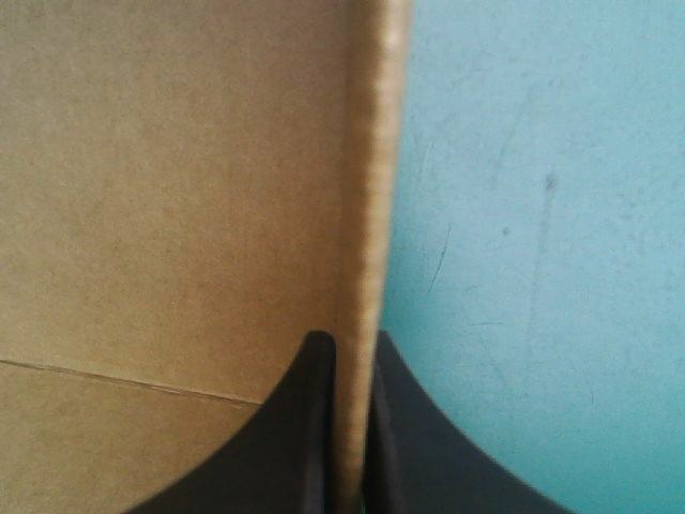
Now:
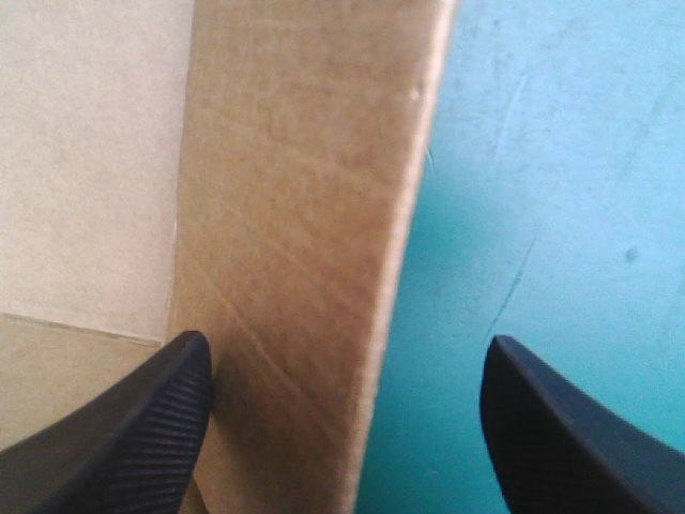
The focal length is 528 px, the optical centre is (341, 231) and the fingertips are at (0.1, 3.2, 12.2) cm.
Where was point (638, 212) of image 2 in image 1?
[505, 206]
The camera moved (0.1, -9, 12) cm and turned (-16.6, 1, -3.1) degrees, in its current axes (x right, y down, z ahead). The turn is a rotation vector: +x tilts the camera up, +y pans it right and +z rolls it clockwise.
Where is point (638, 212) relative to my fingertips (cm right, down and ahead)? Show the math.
In image 1: (505, 206)
Lens distortion: small
Corrected for the turn = (505, 206) rotated by (16.6, -1, 3.1) degrees = (509, 56)
Disparity in y = 56 - 212 = -156 px
Pixels from centre = 56 - 231 = -175 px
Depth = (focal length * move down - pixels from centre * move ahead) / disparity = (528 * (-9) - (-175) * 12) / (-156) = (-4752 - (-2100)) / (-156) = -2652 / (-156) = 17.0 cm
Right of the camera = (x - centre x) * depth / focal length = (638 - 341) * 17.0 / 528 = 9.6 cm
Down from the camera = (y - centre y) * depth / focal length = (212 - 231) * 17.0 / 528 = -0.6 cm
From the fingertips = (right, down, depth) - fingertips = (9.6, -0.6, 17.0) - (0.1, 3.2, 12.2) = (9.5, -3.8, 4.8) cm
Would the fingertips close on that exact spot? no
